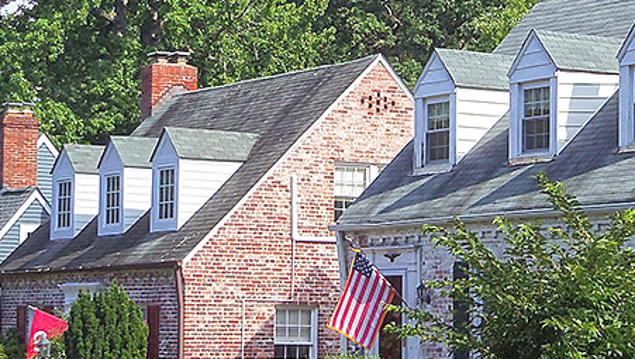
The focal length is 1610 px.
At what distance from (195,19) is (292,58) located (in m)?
3.29

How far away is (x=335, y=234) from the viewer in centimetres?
2982

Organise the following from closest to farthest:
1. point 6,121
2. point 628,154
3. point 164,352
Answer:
point 628,154, point 164,352, point 6,121

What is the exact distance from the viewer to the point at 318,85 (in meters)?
34.9

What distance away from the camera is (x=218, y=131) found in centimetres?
3452

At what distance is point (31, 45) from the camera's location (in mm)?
47457

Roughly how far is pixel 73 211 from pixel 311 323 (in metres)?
7.48

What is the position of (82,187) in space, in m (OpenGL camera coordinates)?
(-5.34, -0.19, -37.05)

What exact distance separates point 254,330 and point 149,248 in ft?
9.31

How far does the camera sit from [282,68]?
4955 centimetres

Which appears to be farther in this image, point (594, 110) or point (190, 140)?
point (190, 140)

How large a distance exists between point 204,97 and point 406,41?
56.1ft

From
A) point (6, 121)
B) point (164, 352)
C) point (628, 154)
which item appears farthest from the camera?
point (6, 121)

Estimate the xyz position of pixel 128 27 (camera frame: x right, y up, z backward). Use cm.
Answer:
(-575, 464, -4971)

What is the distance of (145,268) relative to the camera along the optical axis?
3201 cm

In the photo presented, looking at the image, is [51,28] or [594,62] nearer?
[594,62]

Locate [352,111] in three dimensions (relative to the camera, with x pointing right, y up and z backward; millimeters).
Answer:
(728, 1395, -33342)

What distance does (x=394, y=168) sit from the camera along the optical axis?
29612 millimetres

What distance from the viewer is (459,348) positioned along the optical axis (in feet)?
57.6

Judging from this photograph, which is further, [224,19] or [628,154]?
[224,19]

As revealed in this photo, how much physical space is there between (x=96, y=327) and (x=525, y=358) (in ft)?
44.5

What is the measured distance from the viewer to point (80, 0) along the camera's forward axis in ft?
156

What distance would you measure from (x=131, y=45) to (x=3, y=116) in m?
6.65
